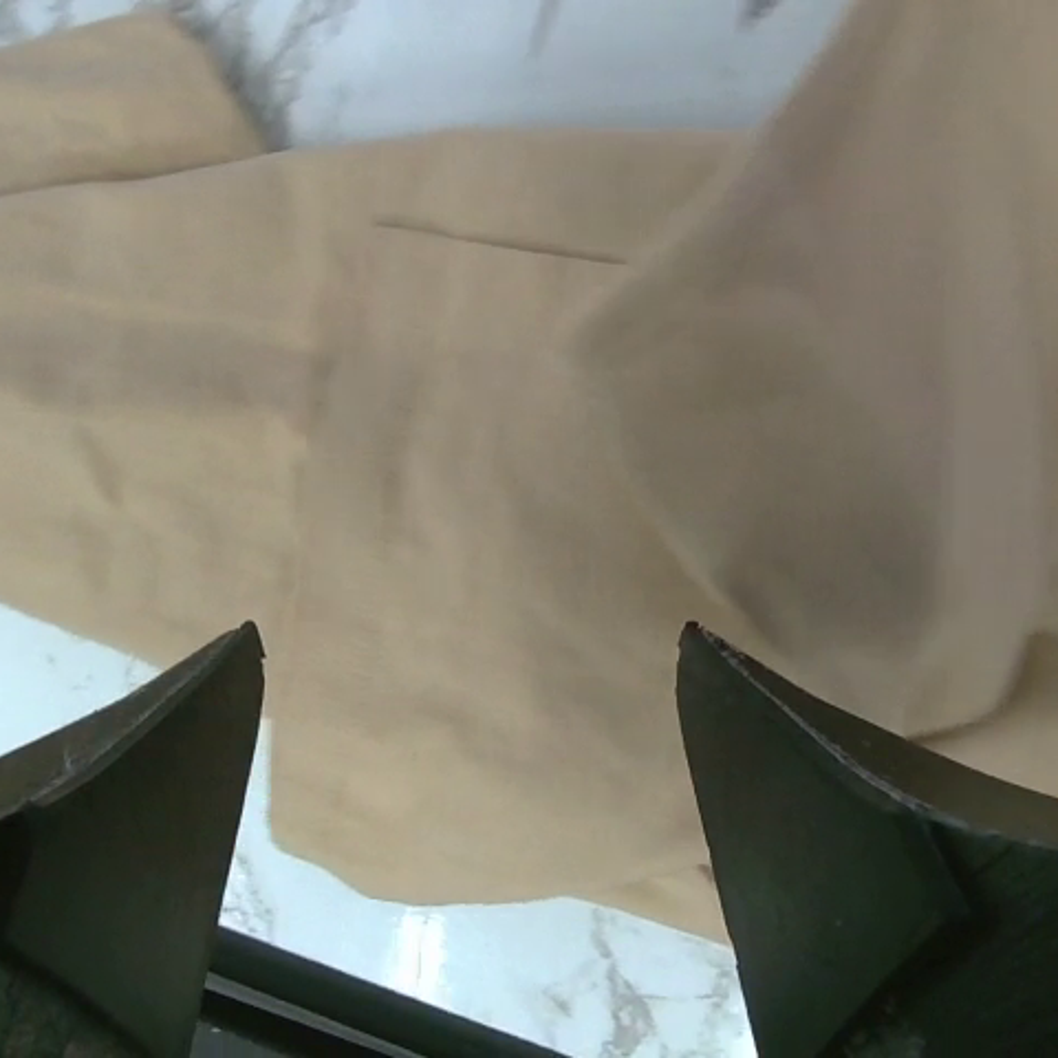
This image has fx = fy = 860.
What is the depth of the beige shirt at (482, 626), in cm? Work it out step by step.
Real size: about 20.2 cm
Edges: (482, 133), (482, 900)
Size in pixels = 900 - 133 = 767 px
Distance from the camera = focal length * real size / size in pixels = 860 * 20.2 / 767 = 22.6 cm
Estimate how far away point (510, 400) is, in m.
0.214
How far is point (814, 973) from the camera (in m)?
0.091
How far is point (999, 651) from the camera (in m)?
0.181
